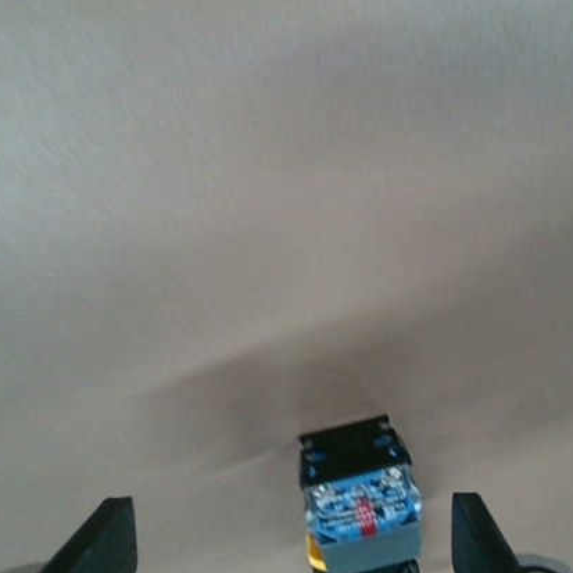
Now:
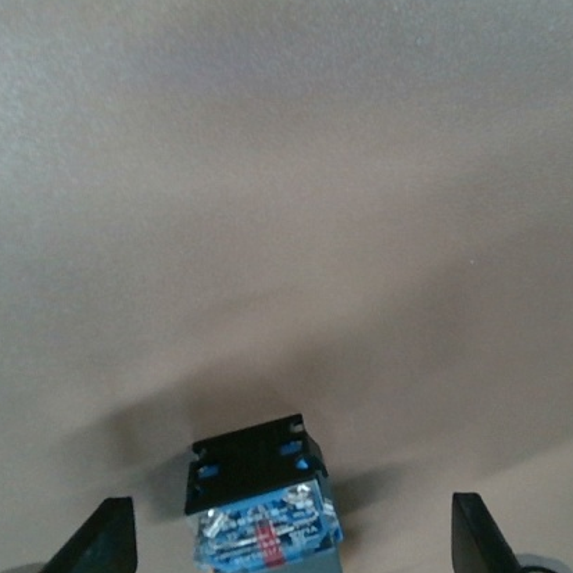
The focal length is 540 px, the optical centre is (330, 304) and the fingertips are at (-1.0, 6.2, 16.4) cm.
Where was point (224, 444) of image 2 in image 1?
[327, 437]
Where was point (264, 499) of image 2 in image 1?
[364, 478]
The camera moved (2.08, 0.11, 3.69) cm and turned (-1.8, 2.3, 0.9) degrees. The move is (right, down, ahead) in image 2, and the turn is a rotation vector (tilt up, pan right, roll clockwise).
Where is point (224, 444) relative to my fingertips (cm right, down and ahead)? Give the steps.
Same point in image 1: (327, 437)
Lens distortion: small
Without the rotation = (327, 437) rotated by (1.8, -2.3, -0.9) degrees = (307, 419)
Shift in x = 307 − 224 = 83 px
Pixels from centre = 307 − 330 = -23 px
Depth = (focal length × move right − pixels from centre × move ahead) ÷ shift = (540 × 2.08 − (-23) × 3.69) ÷ 83 = (1123.2 − (-84.87)) ÷ 83 = 1208.07 ÷ 83 = 14.6 cm
Right of the camera = (x − centre x) × depth ÷ focal length = (224 − 330) × 14.6 ÷ 540 = -2.9 cm
Down from the camera = (y − centre y) × depth ÷ focal length = (444 − 304) × 14.6 ÷ 540 = 3.8 cm
Offset = (right, down, depth) − fingertips = (-2.9, 3.8, 14.6) − (-1.0, 6.2, 16.4) = (-1.9, -2.4, -1.8) cm
Is that point where the fingertips would close? no
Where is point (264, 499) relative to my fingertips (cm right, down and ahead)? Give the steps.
Same point in image 1: (364, 478)
Lens distortion: small
Without the rotation = (364, 478) rotated by (1.8, -2.3, -0.9) degrees = (345, 459)
Shift in x = 345 − 264 = 81 px
Pixels from centre = 345 − 330 = 15 px
Depth = (focal length × move right − pixels from centre × move ahead) ÷ shift = (540 × 2.08 − 15 × 3.69) ÷ 81 = (1123.2 − 55.35) ÷ 81 = 1067.85 ÷ 81 = 13.2 cm
Right of the camera = (x − centre x) × depth ÷ focal length = (264 − 330) × 13.2 ÷ 540 = -1.6 cm
Down from the camera = (y − centre y) × depth ÷ focal length = (499 − 304) × 13.2 ÷ 540 = 4.8 cm
Offset = (right, down, depth) − fingertips = (-1.6, 4.8, 13.2) − (-1.0, 6.2, 16.4) = (-0.6, -1.4, -3.2) cm
Is that point where the fingertips would close? maybe
